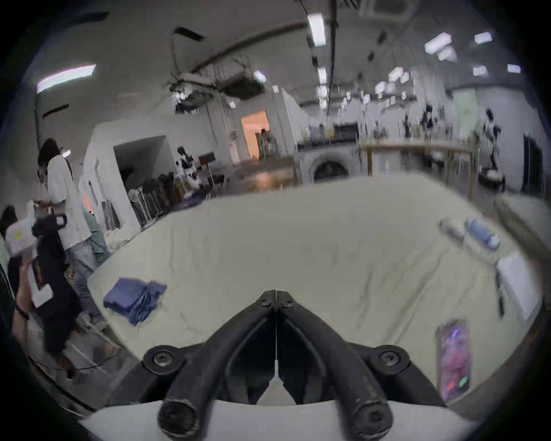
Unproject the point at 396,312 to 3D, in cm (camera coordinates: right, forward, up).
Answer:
(23.5, 22.6, -17.9)

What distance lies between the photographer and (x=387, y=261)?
0.347 meters

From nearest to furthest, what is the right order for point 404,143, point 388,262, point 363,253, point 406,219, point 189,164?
point 388,262 → point 363,253 → point 406,219 → point 404,143 → point 189,164

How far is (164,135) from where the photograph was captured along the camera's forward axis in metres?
4.045

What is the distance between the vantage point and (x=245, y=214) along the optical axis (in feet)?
2.802

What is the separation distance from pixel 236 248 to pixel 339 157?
133.1cm

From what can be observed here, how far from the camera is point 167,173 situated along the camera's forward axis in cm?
476.8

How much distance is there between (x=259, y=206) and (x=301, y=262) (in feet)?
1.795

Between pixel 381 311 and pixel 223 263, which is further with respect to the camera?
pixel 223 263

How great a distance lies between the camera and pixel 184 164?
3.603 m

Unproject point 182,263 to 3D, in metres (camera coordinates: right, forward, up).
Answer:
(-0.354, 0.549, -0.165)

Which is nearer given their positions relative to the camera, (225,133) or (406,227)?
(406,227)

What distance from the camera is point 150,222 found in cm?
367.6

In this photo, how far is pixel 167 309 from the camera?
1.158 feet

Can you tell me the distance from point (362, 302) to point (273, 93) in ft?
23.693

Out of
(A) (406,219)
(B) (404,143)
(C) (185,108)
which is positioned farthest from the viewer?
(C) (185,108)

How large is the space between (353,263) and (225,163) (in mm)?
6762

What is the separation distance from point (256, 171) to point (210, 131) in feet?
18.787

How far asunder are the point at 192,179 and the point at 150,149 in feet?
9.765

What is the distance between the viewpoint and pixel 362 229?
49.6 centimetres

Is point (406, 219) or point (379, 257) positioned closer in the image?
point (379, 257)

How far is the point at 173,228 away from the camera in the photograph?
35.48 inches

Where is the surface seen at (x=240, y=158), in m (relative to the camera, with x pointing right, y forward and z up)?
(-1.525, 6.737, 2.737)
